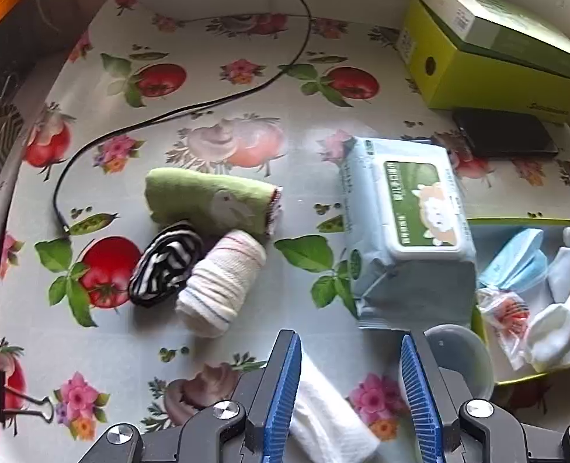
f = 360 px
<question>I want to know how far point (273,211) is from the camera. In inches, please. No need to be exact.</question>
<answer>I'd say 11 in.</answer>
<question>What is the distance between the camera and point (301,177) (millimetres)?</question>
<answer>That's 347 mm.</answer>
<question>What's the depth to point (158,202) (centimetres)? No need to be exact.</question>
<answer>Depth: 28 cm.</answer>
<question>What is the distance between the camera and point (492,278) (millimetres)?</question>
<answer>The camera is 283 mm from point (492,278).</answer>
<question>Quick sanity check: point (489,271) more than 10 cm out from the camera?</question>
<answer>yes</answer>
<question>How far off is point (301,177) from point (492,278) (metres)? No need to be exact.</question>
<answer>~0.21 m</answer>
